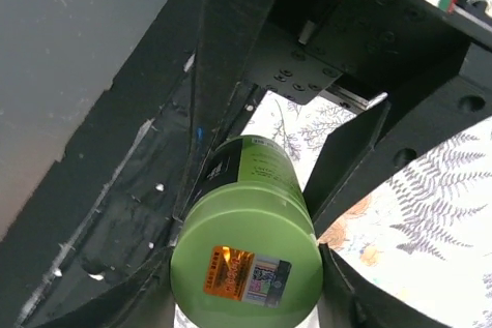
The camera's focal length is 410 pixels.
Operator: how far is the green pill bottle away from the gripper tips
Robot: 0.9 in.
